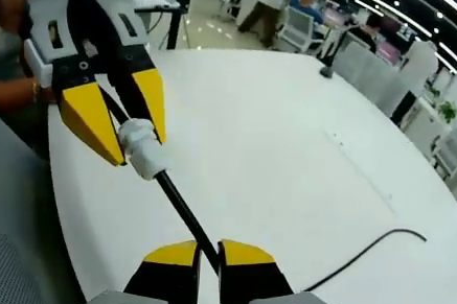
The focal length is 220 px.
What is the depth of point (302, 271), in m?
0.24
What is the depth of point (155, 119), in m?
0.13
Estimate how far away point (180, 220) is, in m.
0.27
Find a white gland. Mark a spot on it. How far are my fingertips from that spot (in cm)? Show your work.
Where the fingertips would meet: pixel (207, 234), depth ≈ 12.5 cm
White gland: pixel (137, 141), depth ≈ 11.4 cm
Ahead = object depth - fingertip depth = 11.4 - 12.5 = -1.1 cm
Right of the fingertips ≈ -3.8 cm
Down from the fingertips ≈ -5.8 cm
Straight-line distance = √(ahead² + right² + down²) = √((-1.1)² + (-3.8)² + (-5.8)²) = 7.0 cm
